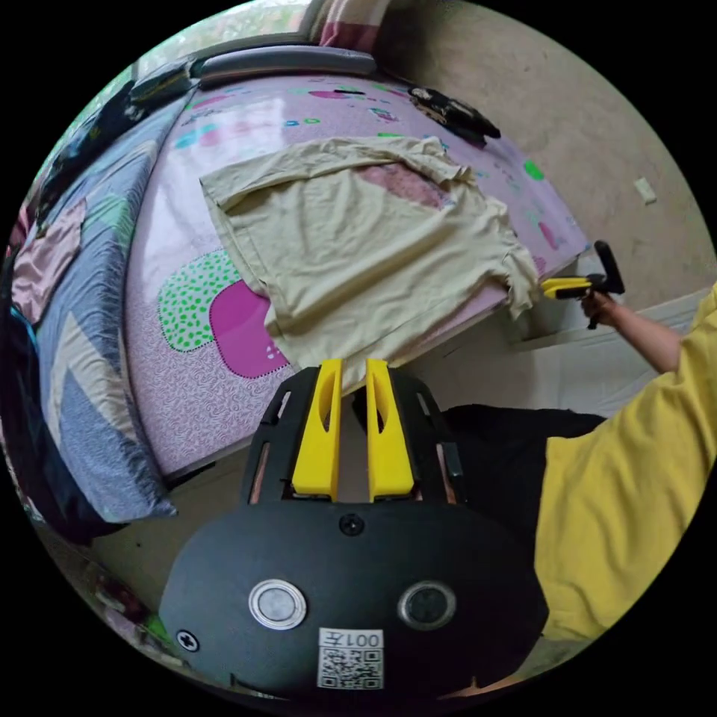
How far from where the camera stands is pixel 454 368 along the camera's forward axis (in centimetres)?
125.8

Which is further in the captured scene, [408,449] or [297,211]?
[297,211]

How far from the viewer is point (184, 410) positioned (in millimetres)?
212

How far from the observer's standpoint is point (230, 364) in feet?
0.78

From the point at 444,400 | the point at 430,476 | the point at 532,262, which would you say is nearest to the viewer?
the point at 430,476

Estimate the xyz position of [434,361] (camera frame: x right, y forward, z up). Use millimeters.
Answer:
(444, 1222, 19)

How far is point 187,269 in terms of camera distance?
23.0 cm

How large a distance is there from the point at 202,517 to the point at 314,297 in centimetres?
122.3

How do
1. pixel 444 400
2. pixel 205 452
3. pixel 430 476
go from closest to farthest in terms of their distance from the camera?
1. pixel 430 476
2. pixel 205 452
3. pixel 444 400

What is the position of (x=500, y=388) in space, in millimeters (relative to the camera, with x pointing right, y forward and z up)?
(1040, 1355, -176)

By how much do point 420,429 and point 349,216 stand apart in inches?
13.96

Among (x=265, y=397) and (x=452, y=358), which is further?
(x=452, y=358)

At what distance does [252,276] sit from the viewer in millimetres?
248

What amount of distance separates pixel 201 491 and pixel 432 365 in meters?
1.44

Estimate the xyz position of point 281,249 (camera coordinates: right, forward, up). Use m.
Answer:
(-0.116, 0.267, 0.168)

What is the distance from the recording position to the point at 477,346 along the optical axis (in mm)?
1336

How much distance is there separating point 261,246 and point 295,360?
0.18m

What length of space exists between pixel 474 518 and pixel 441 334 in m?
0.31

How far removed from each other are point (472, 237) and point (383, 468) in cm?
49.8

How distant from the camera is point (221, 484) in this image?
764 mm

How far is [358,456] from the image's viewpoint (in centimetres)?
97.9

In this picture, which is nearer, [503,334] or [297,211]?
[297,211]

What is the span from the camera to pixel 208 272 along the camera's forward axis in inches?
9.42
